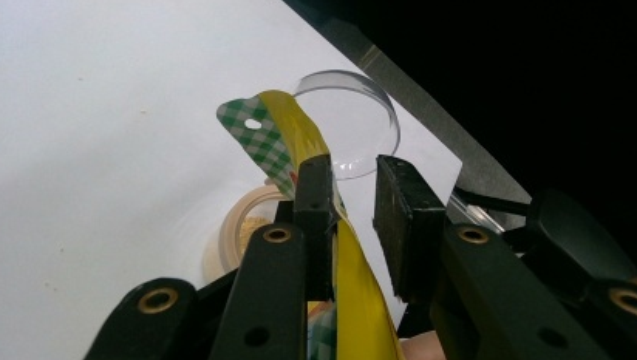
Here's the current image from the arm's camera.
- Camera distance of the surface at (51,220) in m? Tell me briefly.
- Measured from the camera, the surface at (51,220) is 0.247 meters away.
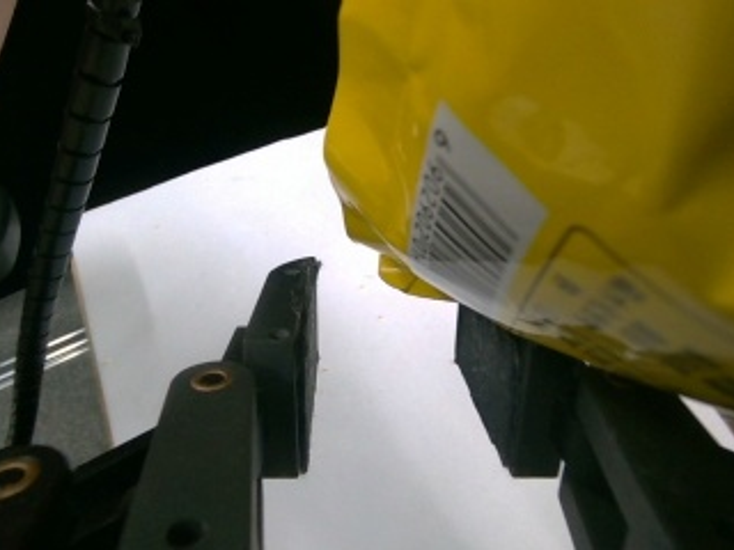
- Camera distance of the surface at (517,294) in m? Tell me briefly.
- Measured from the camera, the surface at (517,294) is 0.062 meters away.
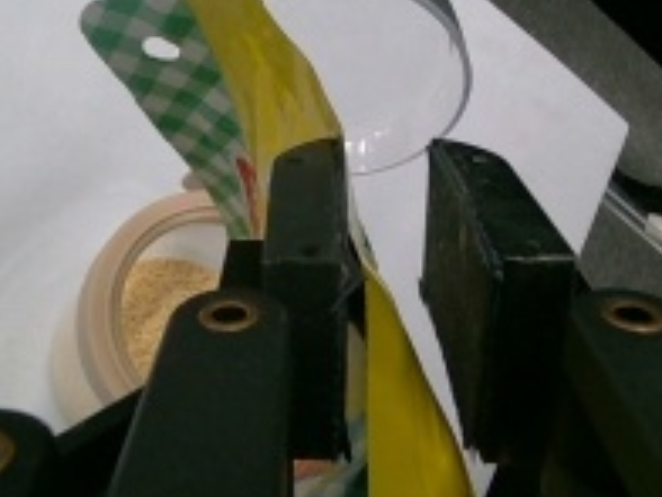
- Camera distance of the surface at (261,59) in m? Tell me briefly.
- Measured from the camera, the surface at (261,59) is 0.145 meters away.
